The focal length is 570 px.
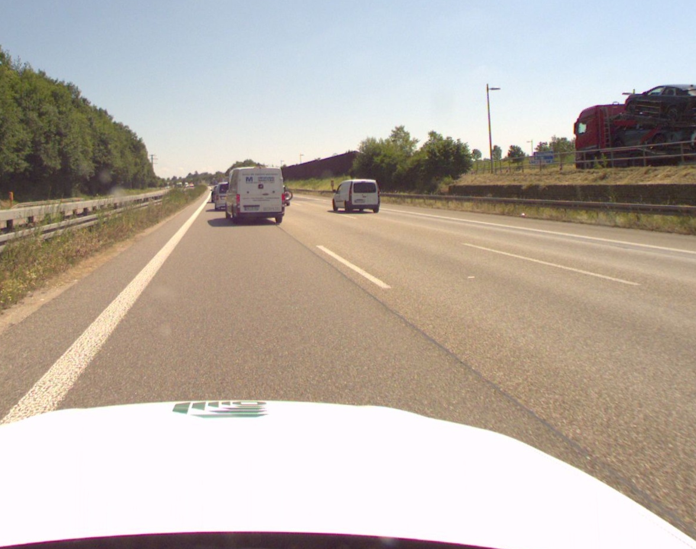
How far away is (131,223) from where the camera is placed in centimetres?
1851

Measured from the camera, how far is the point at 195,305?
7.32 m

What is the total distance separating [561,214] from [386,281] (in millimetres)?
17836

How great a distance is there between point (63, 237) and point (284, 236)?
7.16 metres

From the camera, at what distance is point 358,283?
9.25 meters

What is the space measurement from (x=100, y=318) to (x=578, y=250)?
11.1 m

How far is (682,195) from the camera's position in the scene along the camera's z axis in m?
23.9

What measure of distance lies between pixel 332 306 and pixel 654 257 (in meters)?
8.46

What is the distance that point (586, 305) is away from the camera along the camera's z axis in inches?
323

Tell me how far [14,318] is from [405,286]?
5.61 meters

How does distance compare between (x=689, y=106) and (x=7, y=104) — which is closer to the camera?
(x=689, y=106)

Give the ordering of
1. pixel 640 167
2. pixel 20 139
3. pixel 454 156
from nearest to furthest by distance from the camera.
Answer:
pixel 640 167 → pixel 454 156 → pixel 20 139

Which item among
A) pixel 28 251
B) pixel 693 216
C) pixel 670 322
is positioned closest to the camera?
pixel 670 322

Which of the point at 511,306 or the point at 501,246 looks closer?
the point at 511,306

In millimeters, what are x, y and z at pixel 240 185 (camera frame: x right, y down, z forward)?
(-4080, -3224, 20975)

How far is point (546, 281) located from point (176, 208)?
29.8 metres

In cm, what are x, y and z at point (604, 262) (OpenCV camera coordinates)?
(460, -32, 1239)

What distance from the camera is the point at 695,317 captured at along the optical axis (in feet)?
25.2

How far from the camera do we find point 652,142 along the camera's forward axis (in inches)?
1232

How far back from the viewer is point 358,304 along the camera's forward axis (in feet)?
25.3

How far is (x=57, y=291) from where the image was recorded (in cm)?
819

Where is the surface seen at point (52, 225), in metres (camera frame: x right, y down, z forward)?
(-6.99, -1.04, 12.46)

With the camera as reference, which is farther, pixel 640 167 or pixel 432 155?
pixel 432 155
